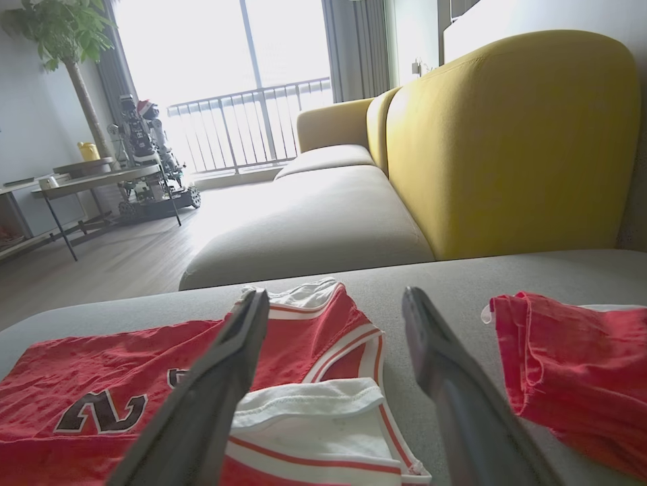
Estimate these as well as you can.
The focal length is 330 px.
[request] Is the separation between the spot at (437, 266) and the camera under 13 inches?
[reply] no
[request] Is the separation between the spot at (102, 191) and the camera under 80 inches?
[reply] no
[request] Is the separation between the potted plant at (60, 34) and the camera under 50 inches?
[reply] no
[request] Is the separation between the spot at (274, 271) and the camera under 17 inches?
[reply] no
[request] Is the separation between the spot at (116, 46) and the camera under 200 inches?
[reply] yes
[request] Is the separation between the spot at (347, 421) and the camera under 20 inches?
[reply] yes
